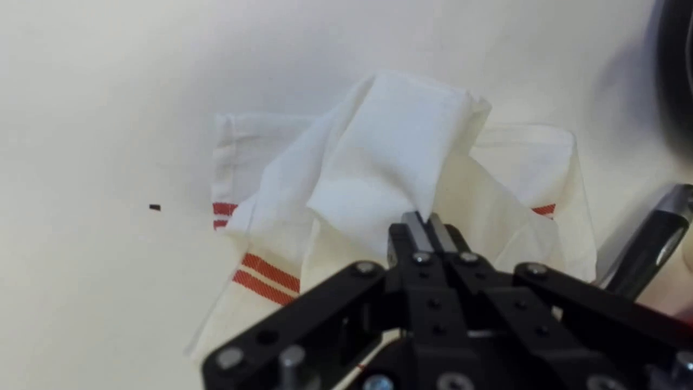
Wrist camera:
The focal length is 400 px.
Question: For point [324, 17] and point [540, 285], whose distance to the camera is larger?
Answer: Point [324, 17].

